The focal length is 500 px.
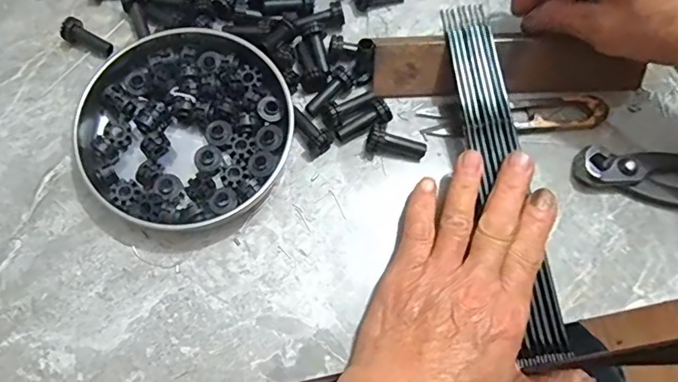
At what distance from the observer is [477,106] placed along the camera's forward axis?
1.110ft

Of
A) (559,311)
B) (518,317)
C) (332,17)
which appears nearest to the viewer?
(518,317)

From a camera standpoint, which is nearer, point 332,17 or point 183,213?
point 183,213

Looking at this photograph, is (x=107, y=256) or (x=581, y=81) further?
(x=581, y=81)

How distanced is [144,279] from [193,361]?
6.0cm

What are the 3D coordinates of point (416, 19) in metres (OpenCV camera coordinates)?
(0.055, -0.127, 0.389)

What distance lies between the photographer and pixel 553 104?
0.370 m

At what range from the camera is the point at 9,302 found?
29.0 centimetres

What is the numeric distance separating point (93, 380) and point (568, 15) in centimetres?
36.0

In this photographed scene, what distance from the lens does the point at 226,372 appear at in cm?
28.9

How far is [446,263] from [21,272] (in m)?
0.262

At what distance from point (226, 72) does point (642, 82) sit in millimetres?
287

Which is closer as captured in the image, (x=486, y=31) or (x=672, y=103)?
(x=486, y=31)

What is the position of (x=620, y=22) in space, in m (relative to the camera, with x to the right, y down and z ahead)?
(0.153, -0.093, 0.307)

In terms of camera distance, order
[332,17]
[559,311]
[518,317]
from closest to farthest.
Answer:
[518,317] < [559,311] < [332,17]

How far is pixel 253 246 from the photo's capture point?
31.6 centimetres

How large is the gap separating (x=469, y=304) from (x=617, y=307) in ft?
0.355

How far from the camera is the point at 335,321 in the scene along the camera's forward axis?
30.5 centimetres

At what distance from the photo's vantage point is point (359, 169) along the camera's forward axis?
34.2 centimetres

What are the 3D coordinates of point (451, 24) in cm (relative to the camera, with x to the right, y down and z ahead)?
(7.1, -11.0, 34.9)

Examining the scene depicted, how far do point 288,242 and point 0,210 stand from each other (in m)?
0.195

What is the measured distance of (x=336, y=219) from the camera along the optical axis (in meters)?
0.328

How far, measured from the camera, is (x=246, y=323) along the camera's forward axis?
0.300 meters
